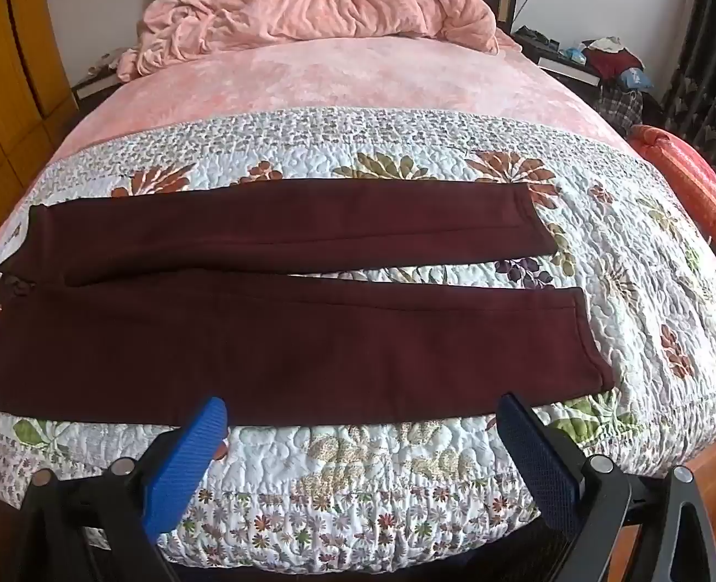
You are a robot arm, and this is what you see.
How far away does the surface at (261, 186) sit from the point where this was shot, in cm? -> 42.4 centimetres
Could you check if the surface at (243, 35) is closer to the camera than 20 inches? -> No
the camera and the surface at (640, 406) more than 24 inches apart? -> No
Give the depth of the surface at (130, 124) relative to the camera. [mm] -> 620 millimetres
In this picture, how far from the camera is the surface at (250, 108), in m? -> 0.604 metres
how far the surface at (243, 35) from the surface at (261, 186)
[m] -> 0.926 metres
